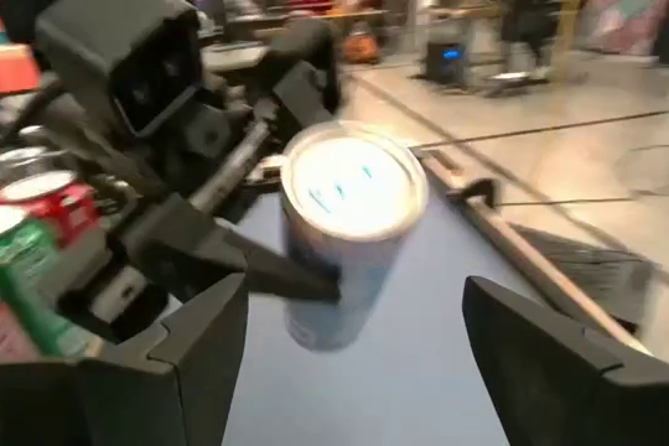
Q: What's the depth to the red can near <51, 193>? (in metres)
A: It's 0.323 m away.
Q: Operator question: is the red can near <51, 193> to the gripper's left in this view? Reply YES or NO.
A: YES
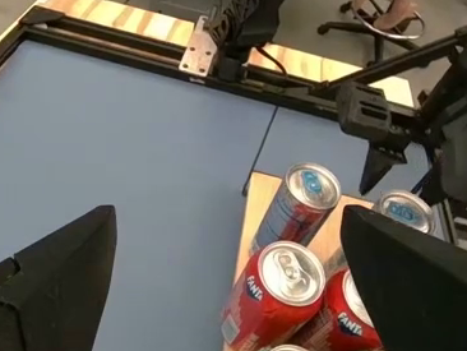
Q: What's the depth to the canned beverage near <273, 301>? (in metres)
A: It's 0.316 m away.
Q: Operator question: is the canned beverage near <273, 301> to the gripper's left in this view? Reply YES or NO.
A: NO
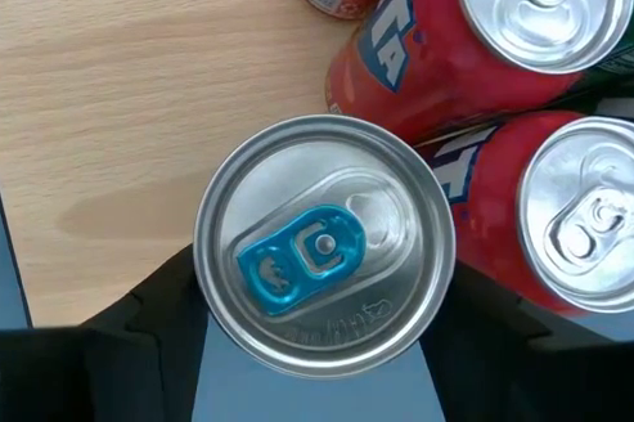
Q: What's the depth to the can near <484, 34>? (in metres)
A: It's 0.114 m away.
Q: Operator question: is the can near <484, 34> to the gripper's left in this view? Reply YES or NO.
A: NO
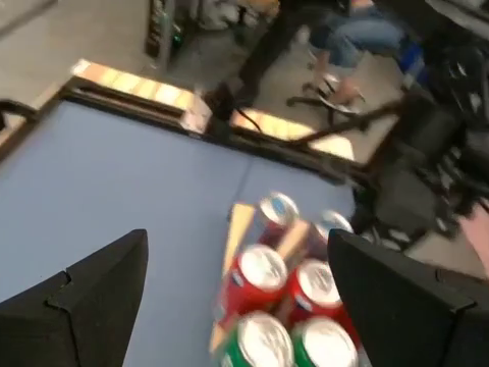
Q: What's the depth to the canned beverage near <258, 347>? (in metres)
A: It's 0.310 m away.
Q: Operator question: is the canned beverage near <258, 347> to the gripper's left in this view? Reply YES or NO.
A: NO
